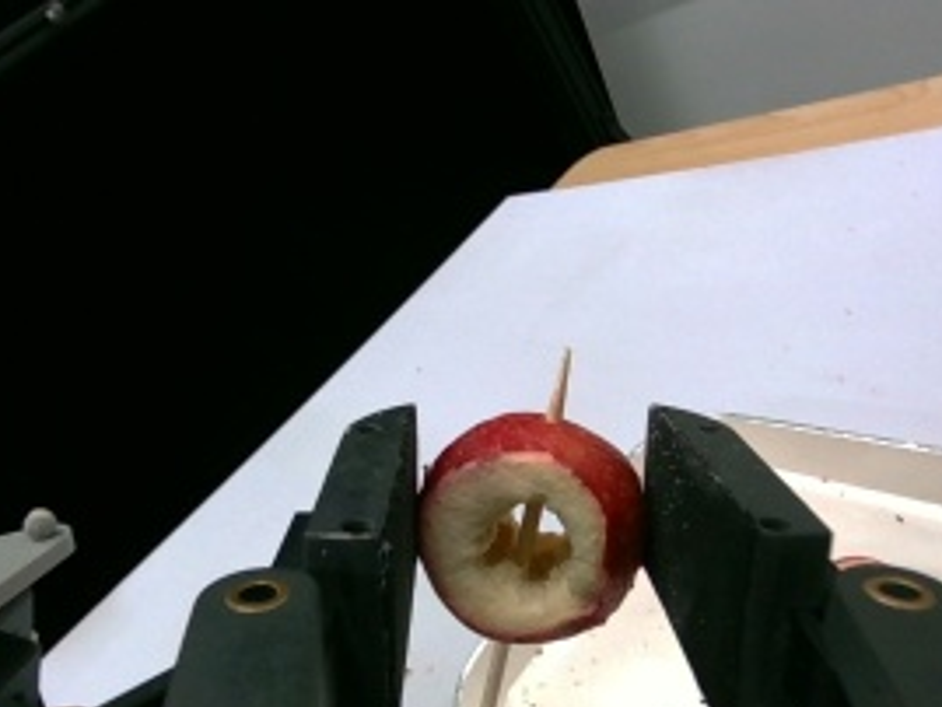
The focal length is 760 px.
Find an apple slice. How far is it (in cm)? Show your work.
Position in the image: (527, 463)
Endpoints: (421, 528), (642, 528)
Size in pixels = 642 − 421 = 221 px
True size ≈ 2.6 cm
Depth = focal length × true size / size in pixels = 760 × 2.6 / 221 = 8.9 cm
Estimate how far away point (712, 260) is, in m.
0.400
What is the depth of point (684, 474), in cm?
8.5
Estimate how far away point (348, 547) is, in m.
0.070
